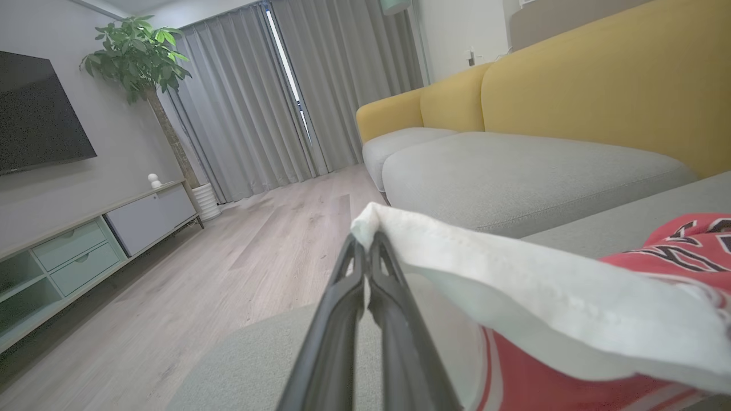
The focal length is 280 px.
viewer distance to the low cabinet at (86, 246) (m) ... 1.51
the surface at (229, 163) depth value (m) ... 3.49
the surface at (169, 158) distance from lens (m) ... 2.89
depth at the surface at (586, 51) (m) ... 0.78
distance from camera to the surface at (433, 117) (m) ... 2.27
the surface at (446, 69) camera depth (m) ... 2.55
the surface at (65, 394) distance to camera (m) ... 0.92
